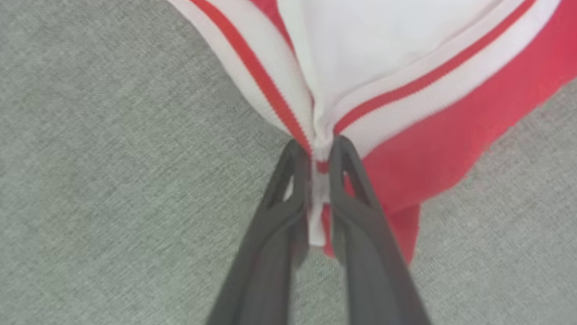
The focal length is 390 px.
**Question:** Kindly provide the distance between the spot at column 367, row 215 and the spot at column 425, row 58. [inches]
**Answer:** 2.7 in.

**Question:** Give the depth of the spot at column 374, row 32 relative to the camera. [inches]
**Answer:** 4.7 in.

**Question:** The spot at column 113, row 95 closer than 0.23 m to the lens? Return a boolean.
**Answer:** True

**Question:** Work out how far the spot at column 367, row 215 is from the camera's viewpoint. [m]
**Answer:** 0.078 m.

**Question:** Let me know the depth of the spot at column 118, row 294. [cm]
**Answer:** 16.9 cm.

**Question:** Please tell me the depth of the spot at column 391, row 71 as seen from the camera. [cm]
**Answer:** 12.2 cm.

